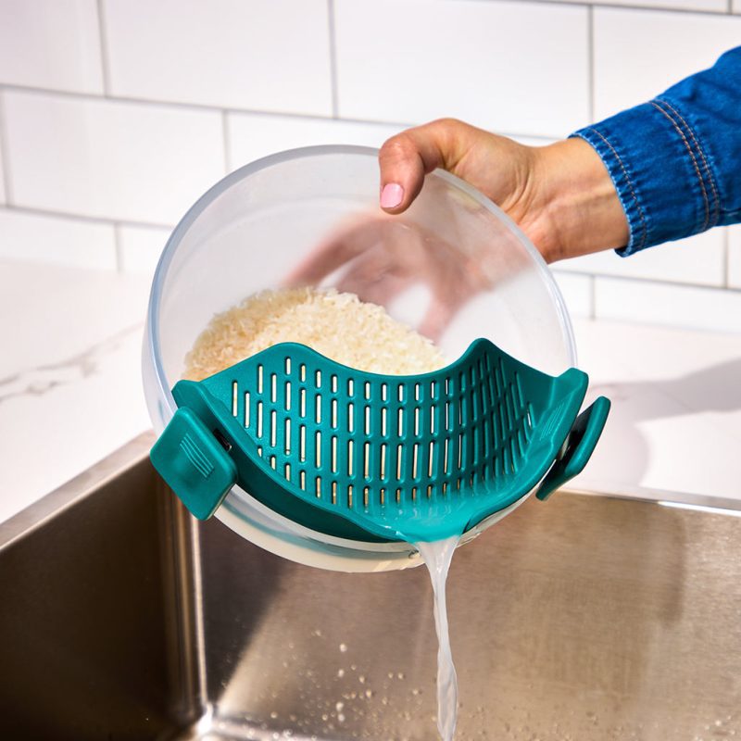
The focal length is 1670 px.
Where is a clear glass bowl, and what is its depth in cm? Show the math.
Pixel: (376, 261)
Opposite edges: (146, 324), (543, 261)
Span in the image = sqrt((543 - 146)^2 + (324 - 261)^2) = 402 px
Real span ≈ 20.4 cm
Depth = focal length * real span / span in the image = 1670 * 20.4 / 402 = 84.7 cm
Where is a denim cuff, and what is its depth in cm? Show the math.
Pixel: (657, 172)
Opposite edges: (629, 109), (684, 235)
Span in the image = sqrt((684 - 629)^2 + (235 - 109)^2) = 137 px
Real span ≈ 7.8 cm
Depth = focal length * real span / span in the image = 1670 * 7.8 / 137 = 95.1 cm
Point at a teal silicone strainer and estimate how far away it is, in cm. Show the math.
Pixel: (377, 439)
Opposite edges: (155, 446), (599, 432)
Span in the image = sqrt((599 - 155)^2 + (446 - 432)^2) = 444 px
Real span ≈ 19.6 cm
Depth = focal length * real span / span in the image = 1670 * 19.6 / 444 = 73.7 cm
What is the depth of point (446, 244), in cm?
86.2
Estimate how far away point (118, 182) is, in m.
1.215
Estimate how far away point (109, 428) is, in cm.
97.8
